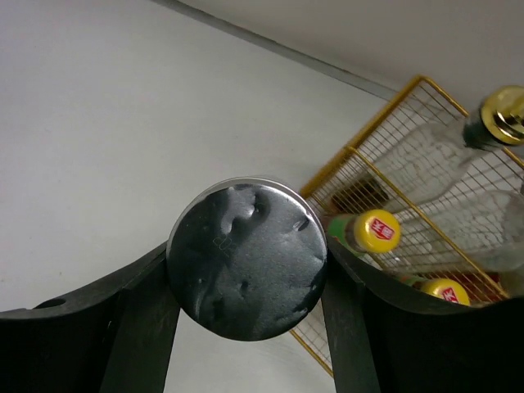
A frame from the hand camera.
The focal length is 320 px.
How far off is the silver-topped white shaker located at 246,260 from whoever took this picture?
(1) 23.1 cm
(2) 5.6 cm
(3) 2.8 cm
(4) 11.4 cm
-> 4
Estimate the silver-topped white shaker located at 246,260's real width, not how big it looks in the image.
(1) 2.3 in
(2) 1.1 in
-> 1
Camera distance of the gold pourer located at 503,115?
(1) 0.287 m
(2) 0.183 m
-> 2
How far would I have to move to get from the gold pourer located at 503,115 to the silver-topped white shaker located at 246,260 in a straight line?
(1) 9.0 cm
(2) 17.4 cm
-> 2
